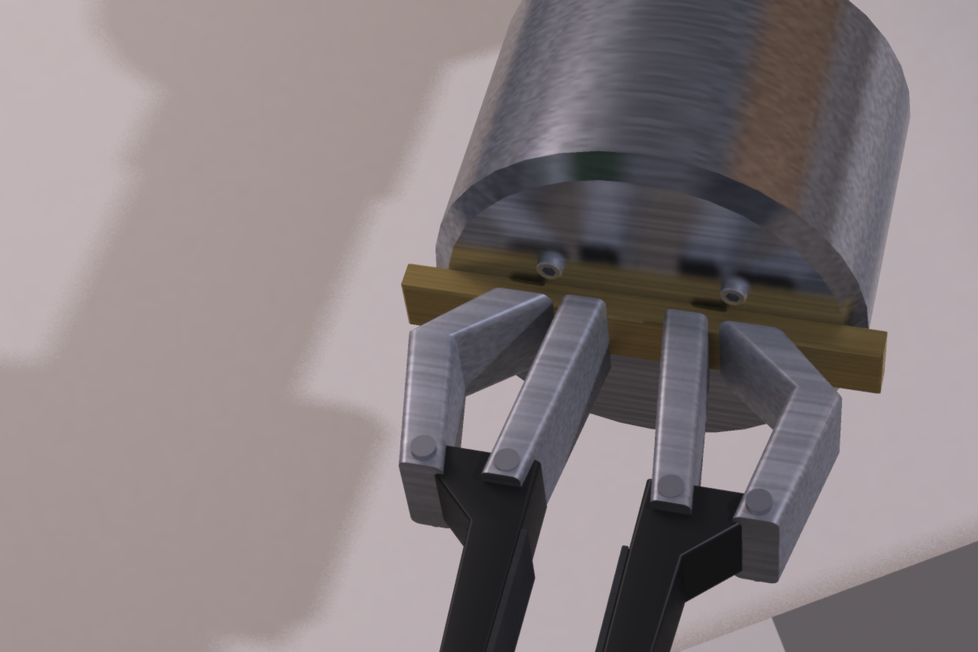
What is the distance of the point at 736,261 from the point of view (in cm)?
39.3

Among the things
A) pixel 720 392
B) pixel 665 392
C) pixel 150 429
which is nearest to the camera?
pixel 665 392

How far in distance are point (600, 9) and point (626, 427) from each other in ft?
0.67

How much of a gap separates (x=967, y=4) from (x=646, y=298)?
0.912ft

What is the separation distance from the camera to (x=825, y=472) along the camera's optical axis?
1.291ft

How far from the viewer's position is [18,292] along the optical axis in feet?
2.23

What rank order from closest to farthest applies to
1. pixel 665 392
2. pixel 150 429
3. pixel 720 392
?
pixel 665 392 → pixel 720 392 → pixel 150 429

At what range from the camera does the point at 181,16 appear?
28.93 inches

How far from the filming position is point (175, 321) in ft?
2.15

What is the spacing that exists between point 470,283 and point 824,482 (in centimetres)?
7.5

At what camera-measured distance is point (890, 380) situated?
578mm

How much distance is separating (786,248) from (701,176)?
0.02 m

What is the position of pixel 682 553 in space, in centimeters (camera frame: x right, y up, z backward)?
(3.2, -3.8, -37.1)

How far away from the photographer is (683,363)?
1.282 ft

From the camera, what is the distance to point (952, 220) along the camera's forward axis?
602 millimetres

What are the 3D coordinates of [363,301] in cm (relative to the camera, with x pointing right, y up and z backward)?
(-3.6, 0.7, -64.1)

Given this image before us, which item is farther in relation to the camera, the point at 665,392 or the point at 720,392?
the point at 720,392

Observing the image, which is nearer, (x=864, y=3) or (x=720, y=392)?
(x=720, y=392)

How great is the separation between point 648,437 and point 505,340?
18.5 cm

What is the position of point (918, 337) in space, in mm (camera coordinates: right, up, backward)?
(113, -3, -583)

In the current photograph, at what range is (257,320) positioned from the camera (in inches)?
25.51

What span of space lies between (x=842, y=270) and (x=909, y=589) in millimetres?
88

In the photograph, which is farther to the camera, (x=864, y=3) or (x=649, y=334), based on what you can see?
(x=864, y=3)
